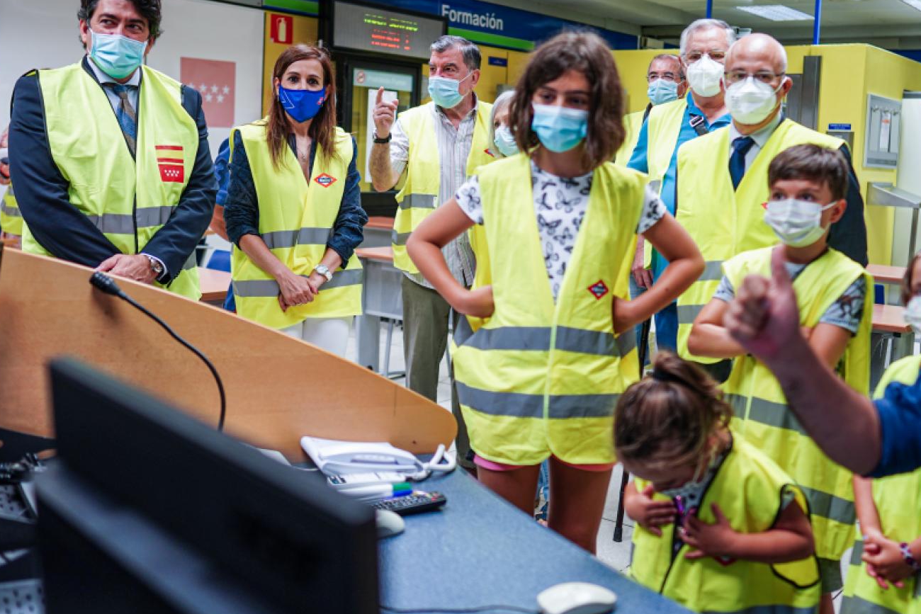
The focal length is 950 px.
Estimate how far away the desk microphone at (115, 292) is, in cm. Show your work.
Edge pixels: (94, 272), (225, 423)
Actual span across the view: about 32.2 cm
Span in the image = sqrt((225 - 94)^2 + (423 - 272)^2) = 200 px
Depth = focal length * actual span / span in the image = 950 * 32.2 / 200 = 153.0 cm
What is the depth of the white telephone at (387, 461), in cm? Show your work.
Edge pixels: (305, 453), (457, 463)
Actual span across the view: about 25.6 cm
Span in the image = sqrt((457 - 305)^2 + (463 - 453)^2) = 152 px
Depth = focal length * actual span / span in the image = 950 * 25.6 / 152 = 160.0 cm
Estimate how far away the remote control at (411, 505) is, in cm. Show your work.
Edge pixels: (376, 508), (445, 496)
Actual span across the view: about 10.6 cm
Span in the image = sqrt((445 - 376)^2 + (508 - 496)^2) = 70 px
Depth = focal length * actual span / span in the image = 950 * 10.6 / 70 = 143.9 cm
